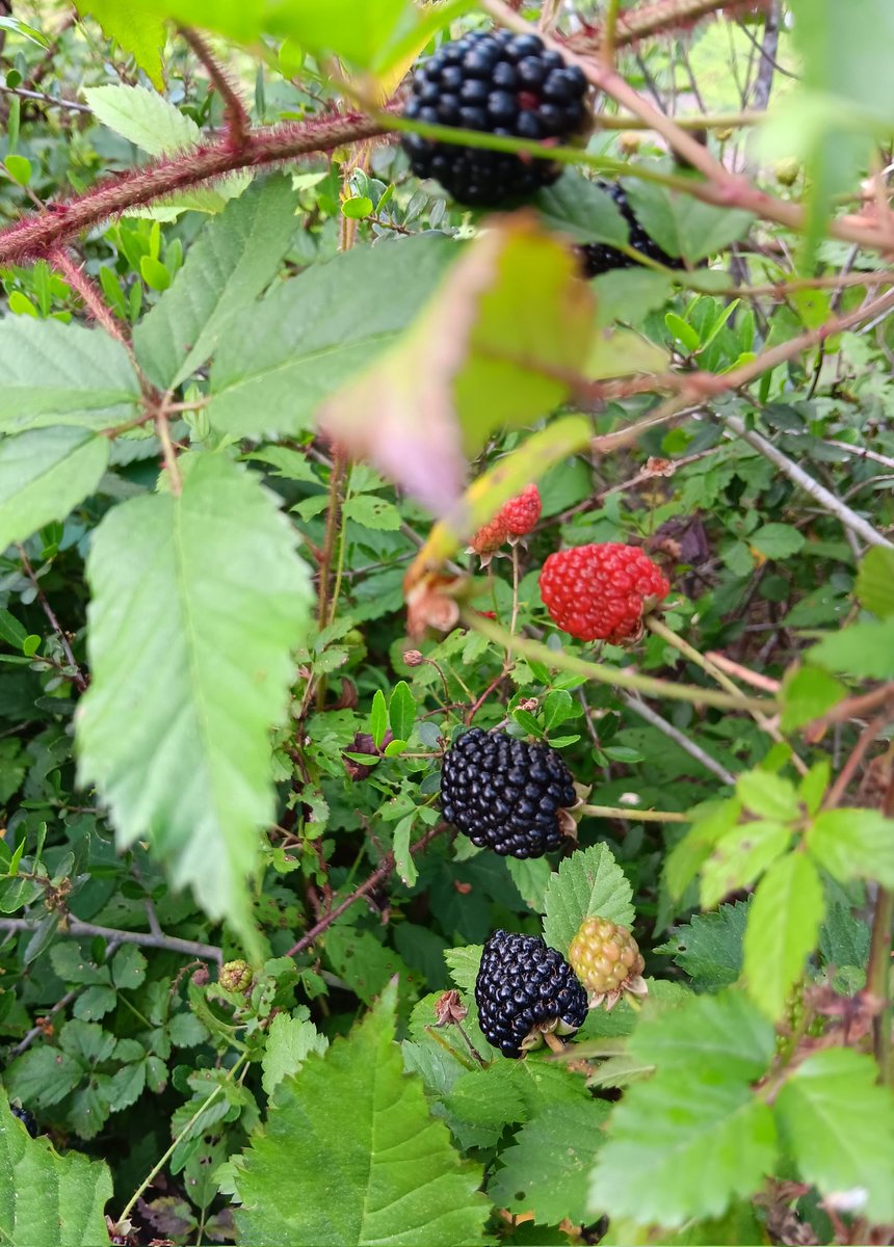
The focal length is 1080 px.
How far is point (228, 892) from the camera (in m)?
0.118
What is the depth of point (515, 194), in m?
0.135
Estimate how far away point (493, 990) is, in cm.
20.2
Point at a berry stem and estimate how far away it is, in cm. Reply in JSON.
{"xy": [613, 673], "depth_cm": 13.7}
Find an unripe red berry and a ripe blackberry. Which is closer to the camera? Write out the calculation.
Unripe red berry: pixel (601, 590), depth ≈ 20.2 cm
Ripe blackberry: pixel (494, 107), depth ≈ 12.7 cm
Depths: 12.7 < 20.2
Closer to the camera: ripe blackberry
